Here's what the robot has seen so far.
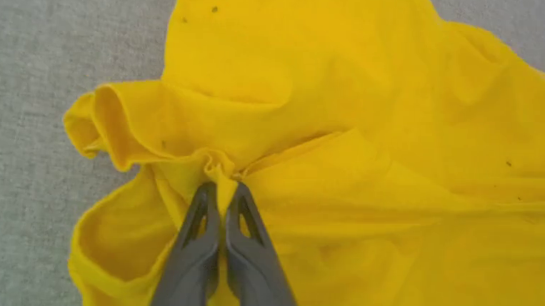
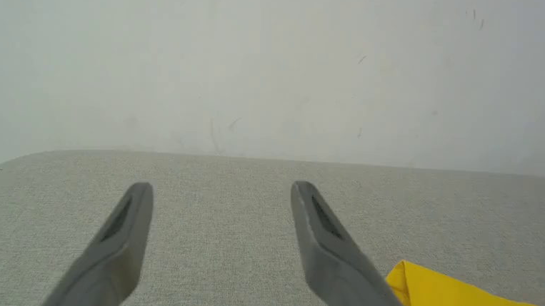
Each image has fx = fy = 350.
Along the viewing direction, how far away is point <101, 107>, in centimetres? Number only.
59.1

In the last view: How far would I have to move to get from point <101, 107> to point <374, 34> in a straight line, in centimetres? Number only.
47.4

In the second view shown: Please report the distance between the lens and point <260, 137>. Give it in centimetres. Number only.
64.6

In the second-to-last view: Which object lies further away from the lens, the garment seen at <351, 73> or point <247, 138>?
garment seen at <351, 73>

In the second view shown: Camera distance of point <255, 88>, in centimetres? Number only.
60.4

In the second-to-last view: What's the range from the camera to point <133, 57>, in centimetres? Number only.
13.1

